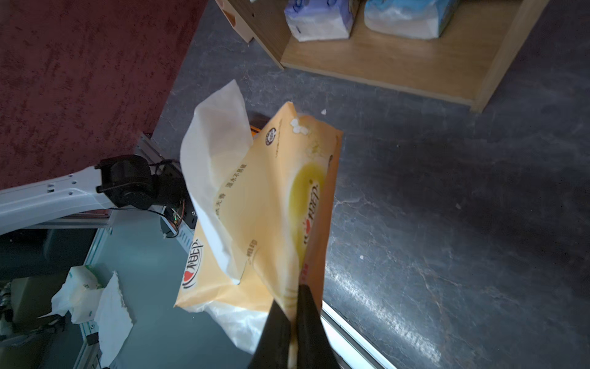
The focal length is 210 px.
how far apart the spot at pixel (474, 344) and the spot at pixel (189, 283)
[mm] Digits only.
283

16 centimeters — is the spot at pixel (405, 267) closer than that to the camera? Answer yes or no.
no

